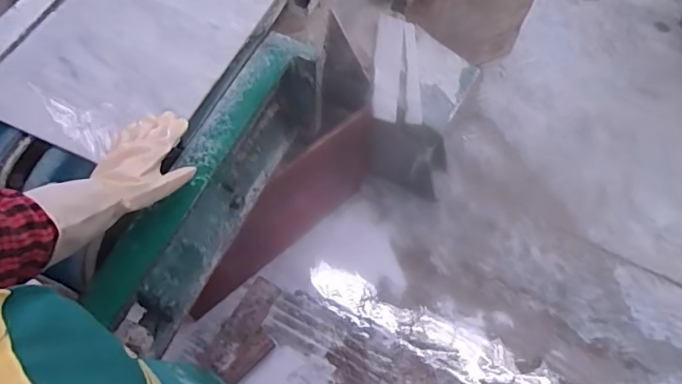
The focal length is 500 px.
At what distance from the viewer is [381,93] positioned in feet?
4.087

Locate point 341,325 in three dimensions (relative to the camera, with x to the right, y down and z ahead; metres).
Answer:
(0.003, 0.360, 1.341)

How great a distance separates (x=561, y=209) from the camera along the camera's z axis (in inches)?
61.03

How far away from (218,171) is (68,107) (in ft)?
0.781

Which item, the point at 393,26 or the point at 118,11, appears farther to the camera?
the point at 393,26

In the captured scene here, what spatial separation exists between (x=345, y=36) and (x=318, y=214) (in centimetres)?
44.6

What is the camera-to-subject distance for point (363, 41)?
4.122 feet

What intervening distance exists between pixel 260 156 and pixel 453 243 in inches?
28.65

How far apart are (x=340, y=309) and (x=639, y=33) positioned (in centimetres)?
153.7

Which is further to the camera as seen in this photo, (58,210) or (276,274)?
(276,274)

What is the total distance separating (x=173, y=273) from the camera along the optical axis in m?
0.771

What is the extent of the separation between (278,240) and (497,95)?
971 millimetres

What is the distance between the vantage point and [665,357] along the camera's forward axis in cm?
134.0

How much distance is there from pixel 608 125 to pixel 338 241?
1.005 meters

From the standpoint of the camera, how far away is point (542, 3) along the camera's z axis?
1.908 m

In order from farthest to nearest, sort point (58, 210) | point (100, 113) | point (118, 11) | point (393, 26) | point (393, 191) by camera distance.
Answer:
point (393, 191), point (393, 26), point (118, 11), point (100, 113), point (58, 210)

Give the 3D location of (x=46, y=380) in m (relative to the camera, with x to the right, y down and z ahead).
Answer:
(-0.163, 0.104, 0.275)

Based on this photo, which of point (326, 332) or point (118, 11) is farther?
point (326, 332)

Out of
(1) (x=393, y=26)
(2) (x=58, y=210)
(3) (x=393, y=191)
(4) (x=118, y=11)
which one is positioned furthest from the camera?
(3) (x=393, y=191)

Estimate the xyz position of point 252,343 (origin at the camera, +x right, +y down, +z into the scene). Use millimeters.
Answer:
(-226, 386, 1272)

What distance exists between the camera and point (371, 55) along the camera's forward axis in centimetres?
125.9

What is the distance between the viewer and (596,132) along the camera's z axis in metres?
1.663

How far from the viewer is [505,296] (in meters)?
1.415
